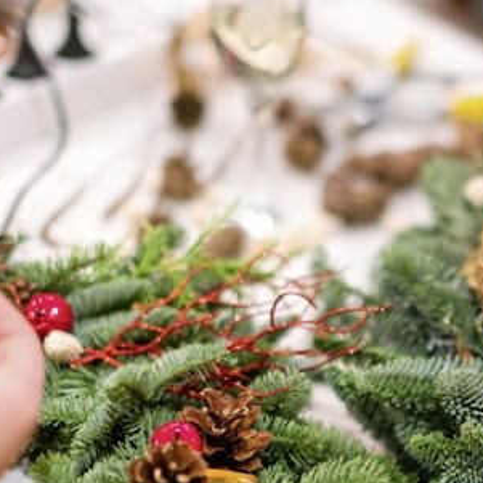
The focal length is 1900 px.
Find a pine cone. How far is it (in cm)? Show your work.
Position in the image: (230, 430)
Edge pixels: (204, 392), (257, 470)
Span in pixels = sqrt((257 - 204)**2 + (470 - 392)**2) = 94 px
Real span ~ 3.6 cm
Depth = focal length * real span / span in pixels = 1900 * 3.6 / 94 = 72.8 cm
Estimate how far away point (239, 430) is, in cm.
71.5
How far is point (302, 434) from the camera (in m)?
0.741
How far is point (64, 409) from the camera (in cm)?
72.0
